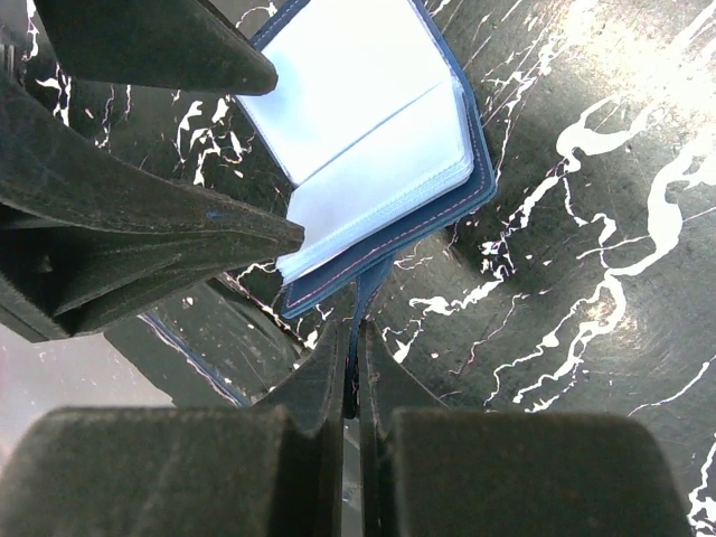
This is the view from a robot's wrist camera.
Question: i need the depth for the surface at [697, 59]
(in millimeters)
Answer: 157 millimeters.

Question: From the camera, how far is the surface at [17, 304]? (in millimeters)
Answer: 98 millimeters.

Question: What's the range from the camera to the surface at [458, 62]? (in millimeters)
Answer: 189 millimeters.

